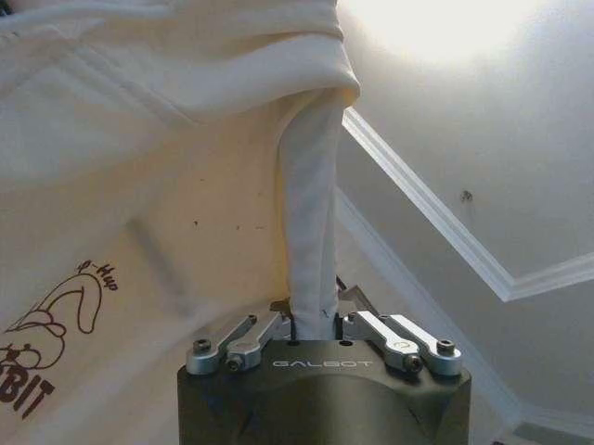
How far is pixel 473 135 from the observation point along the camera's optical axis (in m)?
2.122

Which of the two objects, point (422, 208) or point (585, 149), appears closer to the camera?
point (585, 149)

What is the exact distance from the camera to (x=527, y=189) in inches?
79.50

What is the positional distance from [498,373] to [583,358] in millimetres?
1133

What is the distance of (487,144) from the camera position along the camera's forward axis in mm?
2071

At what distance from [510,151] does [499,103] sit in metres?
0.282

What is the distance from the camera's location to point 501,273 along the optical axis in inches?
101.78

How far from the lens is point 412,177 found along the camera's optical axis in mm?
2818

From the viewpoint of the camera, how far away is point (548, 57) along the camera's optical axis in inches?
60.97

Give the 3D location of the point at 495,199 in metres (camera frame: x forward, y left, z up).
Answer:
(2.267, -1.272, 0.158)

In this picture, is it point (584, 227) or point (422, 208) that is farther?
point (422, 208)

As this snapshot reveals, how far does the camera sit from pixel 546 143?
177.6 cm

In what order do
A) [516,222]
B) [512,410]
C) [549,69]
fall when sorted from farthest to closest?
[512,410] > [516,222] > [549,69]

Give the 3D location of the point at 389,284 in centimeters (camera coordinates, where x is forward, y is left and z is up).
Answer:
(358.5, -95.4, -58.7)

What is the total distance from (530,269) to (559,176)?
0.788 m

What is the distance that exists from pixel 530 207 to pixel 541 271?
1.615 ft

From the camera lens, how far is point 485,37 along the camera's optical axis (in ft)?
5.659

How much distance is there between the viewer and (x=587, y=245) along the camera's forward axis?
1.900 metres

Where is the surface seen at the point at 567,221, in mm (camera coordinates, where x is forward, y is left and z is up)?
(1921, -1470, 20)

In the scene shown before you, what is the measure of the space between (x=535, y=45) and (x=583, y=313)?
1.484 metres

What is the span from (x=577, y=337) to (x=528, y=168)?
43.81 inches

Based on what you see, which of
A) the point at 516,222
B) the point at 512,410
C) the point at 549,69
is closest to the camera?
the point at 549,69

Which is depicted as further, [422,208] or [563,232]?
[422,208]
